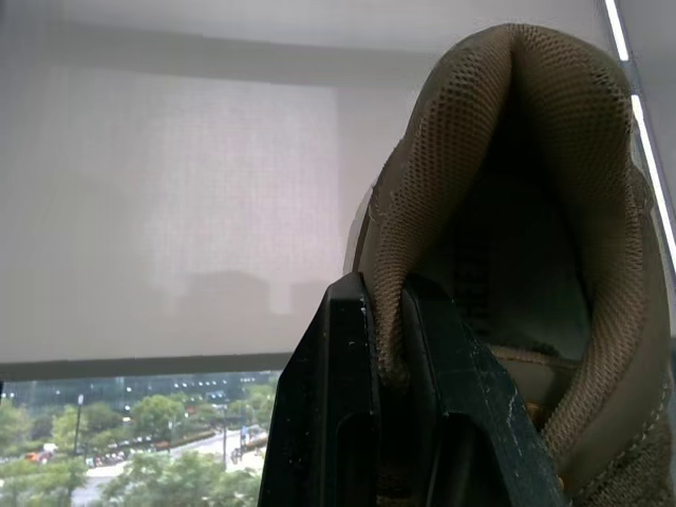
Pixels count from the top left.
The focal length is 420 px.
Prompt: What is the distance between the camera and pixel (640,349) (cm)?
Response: It's about 7.8cm away.

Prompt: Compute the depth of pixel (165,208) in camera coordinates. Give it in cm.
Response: 72.7cm from the camera.

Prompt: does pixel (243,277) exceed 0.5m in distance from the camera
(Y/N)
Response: Y

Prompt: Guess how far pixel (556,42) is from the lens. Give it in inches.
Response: About 2.9in from the camera.

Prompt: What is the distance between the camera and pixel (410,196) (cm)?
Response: Roughly 7.9cm from the viewpoint.

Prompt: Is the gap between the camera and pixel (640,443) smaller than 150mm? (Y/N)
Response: Y

